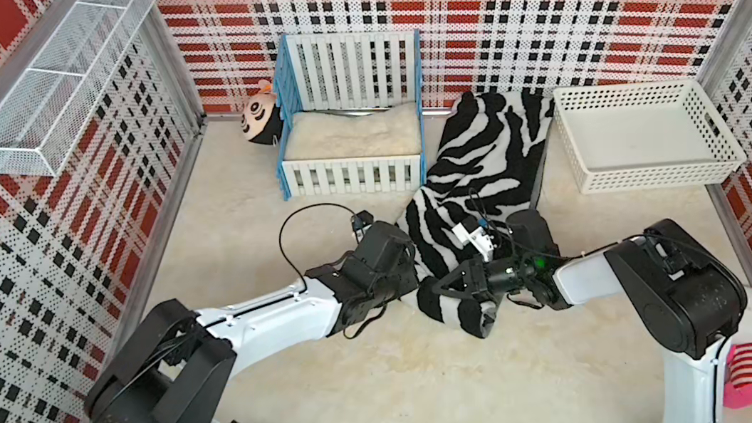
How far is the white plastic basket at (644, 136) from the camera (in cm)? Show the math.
Edge pixels: (560, 141), (728, 130)
True size ≈ 36.4 cm
Size in pixels = √((728 − 560)² + (141 − 130)²) = 168 px
Focal length ≈ 520 px
Depth = focal length × true size ÷ size in pixels = 520 × 36.4 ÷ 168 = 112.7 cm
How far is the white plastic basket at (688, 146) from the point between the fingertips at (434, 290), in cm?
69.4
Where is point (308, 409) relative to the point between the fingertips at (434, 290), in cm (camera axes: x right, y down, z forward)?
-20.2, 17.4, -7.4
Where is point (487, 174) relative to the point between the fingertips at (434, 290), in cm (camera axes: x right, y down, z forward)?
11.6, -19.9, 18.6
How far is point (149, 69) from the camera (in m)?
1.102
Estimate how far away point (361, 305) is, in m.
0.653
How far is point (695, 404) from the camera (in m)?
0.590
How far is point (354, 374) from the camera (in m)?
0.860
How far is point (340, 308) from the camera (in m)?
0.625
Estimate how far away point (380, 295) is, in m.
0.731
